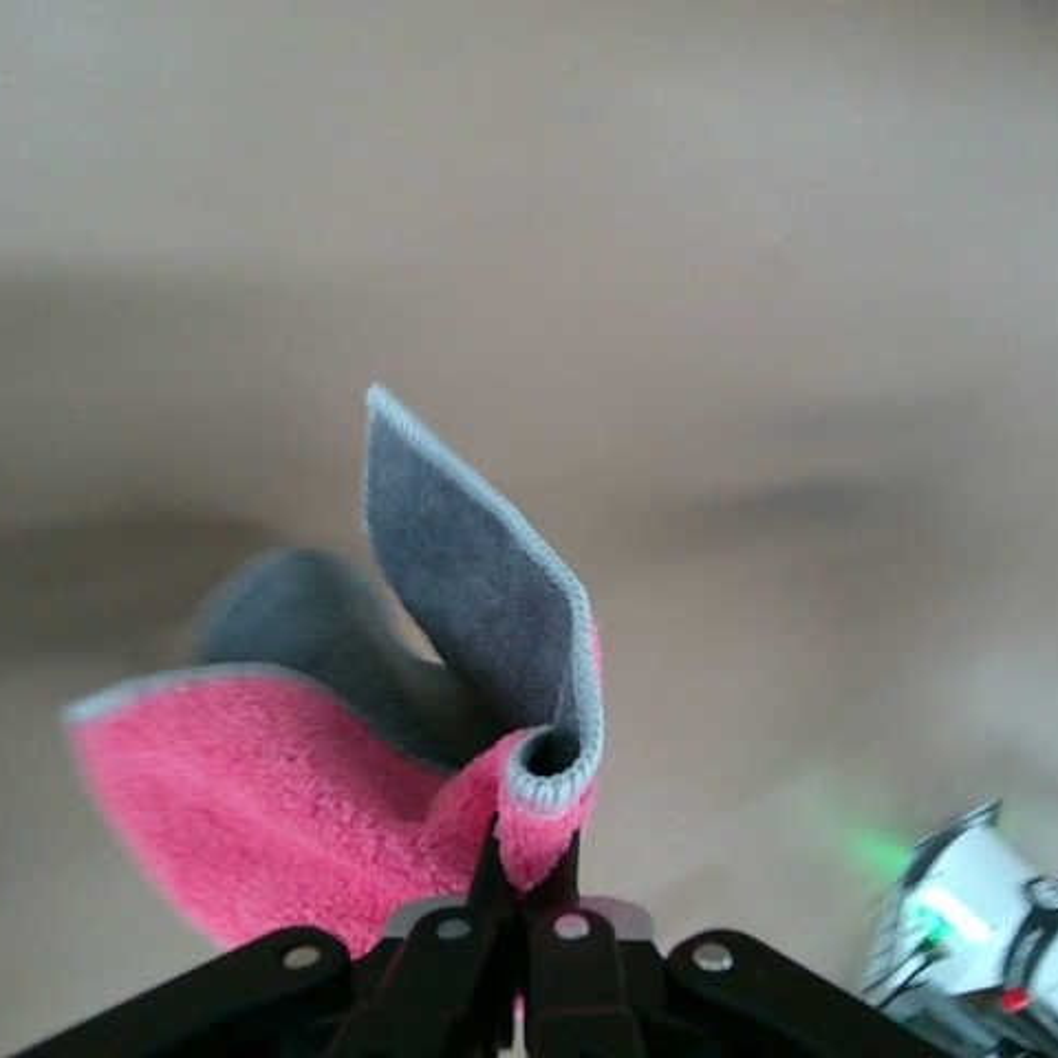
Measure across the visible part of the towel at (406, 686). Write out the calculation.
Physical size ≈ 13.0 cm
Edge pixels: (187, 917), (545, 542)
Size in the image = √((545 - 187)² + (917 - 542)²) = 518 px
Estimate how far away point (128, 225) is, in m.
0.331
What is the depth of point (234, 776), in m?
0.190
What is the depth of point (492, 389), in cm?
45.0
